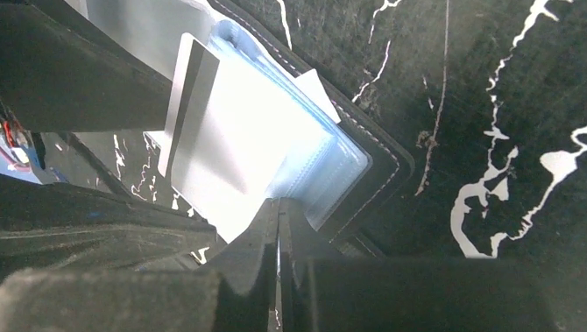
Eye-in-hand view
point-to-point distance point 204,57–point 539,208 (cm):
11
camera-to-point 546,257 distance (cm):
10
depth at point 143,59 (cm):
18
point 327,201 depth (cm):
14
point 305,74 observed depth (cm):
12
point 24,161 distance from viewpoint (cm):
46
